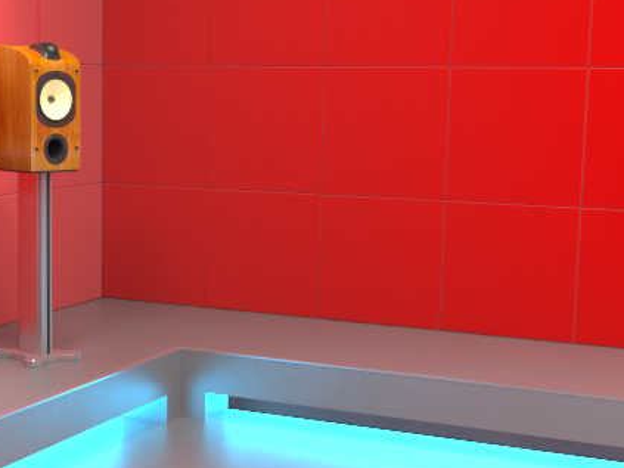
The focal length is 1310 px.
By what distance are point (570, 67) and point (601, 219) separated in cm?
56

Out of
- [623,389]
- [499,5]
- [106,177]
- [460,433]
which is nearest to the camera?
[623,389]

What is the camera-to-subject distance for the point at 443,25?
498 centimetres

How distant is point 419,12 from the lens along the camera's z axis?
5006mm

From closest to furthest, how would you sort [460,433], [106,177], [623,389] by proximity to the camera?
[623,389] → [460,433] → [106,177]

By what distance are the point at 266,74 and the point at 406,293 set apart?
1031 millimetres

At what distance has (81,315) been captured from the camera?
5193 millimetres

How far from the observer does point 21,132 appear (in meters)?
4.16

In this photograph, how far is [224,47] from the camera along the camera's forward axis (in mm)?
5310

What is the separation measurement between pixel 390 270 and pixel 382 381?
0.87 m

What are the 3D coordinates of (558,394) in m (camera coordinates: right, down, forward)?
(0.76, 0.50, 4.14)

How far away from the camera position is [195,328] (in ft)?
16.4

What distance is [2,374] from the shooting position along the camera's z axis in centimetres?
410

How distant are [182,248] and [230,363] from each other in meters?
1.04

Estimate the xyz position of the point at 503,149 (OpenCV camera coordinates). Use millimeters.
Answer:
(700, -309, 4941)

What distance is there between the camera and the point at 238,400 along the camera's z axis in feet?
15.6

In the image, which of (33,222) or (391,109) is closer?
(33,222)

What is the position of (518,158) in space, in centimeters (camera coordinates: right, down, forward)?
(75, -27, 492)

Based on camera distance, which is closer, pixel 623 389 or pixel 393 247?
pixel 623 389

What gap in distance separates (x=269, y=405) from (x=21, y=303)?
3.24 ft

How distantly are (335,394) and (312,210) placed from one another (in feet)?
3.43

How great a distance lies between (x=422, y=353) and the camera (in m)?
4.65
